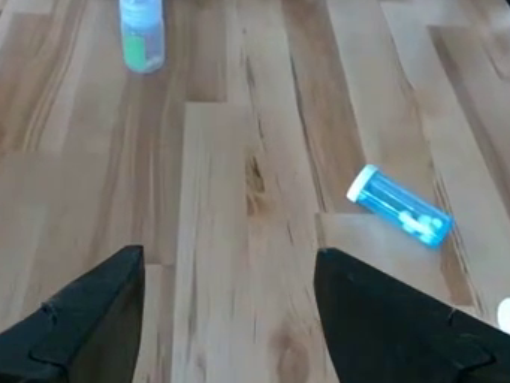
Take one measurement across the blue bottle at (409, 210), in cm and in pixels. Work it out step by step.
Actual span ≈ 6.2 cm
Edges: (356, 179), (446, 233)
Span in pixels = √((446 − 356)² + (233 − 179)²) = 105 px
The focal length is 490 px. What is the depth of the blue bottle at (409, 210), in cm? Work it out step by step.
Depth = focal length × actual span / span in pixels = 490 × 6.2 / 105 = 28.9 cm
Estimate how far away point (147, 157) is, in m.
0.342
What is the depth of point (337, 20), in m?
0.445
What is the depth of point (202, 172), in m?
0.335
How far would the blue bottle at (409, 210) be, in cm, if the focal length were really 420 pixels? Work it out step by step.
Depth = focal length × actual span / span in pixels = 420 × 6.2 / 105 = 24.8 cm
